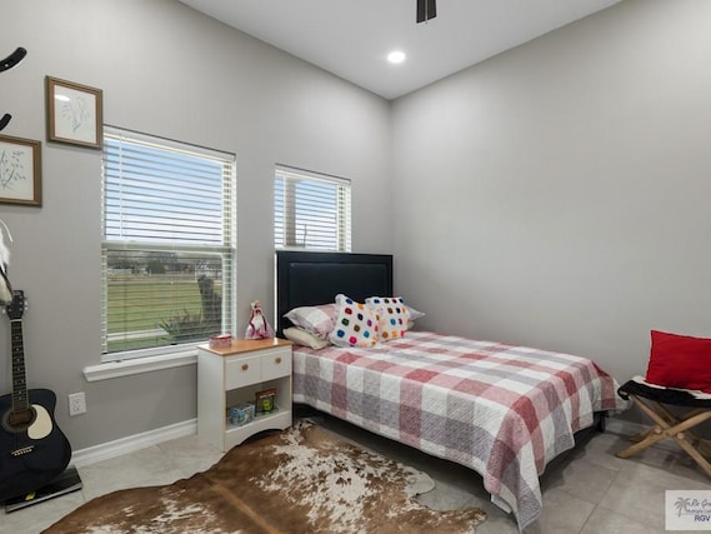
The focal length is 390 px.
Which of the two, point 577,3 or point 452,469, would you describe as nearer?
point 452,469

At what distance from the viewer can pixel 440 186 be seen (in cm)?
387

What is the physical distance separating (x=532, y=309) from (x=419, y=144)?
198 centimetres

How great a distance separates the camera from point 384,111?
428 centimetres

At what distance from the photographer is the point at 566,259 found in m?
3.04

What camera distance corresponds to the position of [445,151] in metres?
3.83

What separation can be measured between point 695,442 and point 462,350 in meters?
1.41

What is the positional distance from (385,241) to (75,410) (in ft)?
9.79

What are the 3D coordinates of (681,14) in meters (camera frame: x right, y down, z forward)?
(2.12, -1.64, 2.54)

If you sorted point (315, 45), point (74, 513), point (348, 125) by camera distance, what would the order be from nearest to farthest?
point (74, 513)
point (315, 45)
point (348, 125)

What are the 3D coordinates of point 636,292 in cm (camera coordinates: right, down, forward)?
(195, 17, 272)

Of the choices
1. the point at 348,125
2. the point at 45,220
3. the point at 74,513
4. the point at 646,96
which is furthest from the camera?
the point at 348,125

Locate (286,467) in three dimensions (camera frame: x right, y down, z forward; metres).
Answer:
(-0.40, 1.17, 2.30)

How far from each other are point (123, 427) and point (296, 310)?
136 cm

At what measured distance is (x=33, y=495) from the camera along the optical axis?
77.9 inches

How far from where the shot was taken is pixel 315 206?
372cm

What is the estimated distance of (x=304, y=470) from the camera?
2.26 metres

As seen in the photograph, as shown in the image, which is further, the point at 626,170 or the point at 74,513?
the point at 626,170

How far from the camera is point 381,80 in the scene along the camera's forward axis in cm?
388

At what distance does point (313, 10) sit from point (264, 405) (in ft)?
9.49

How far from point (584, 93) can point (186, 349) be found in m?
3.49

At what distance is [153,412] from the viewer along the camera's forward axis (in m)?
2.63
